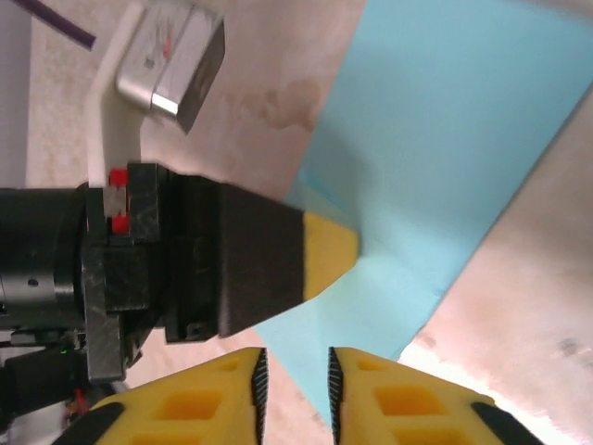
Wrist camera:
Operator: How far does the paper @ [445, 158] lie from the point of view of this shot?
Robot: The camera is 14.4 cm from the paper @ [445, 158].
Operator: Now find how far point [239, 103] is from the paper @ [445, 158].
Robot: approx 13.2 cm
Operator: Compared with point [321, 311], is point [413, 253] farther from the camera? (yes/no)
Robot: no
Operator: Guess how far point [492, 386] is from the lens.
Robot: Estimated at 13.7 cm.
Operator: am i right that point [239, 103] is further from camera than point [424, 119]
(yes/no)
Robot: yes
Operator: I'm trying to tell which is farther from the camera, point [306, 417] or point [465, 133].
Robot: My answer is point [306, 417].
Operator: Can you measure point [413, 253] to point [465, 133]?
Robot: 5.2 cm or so.
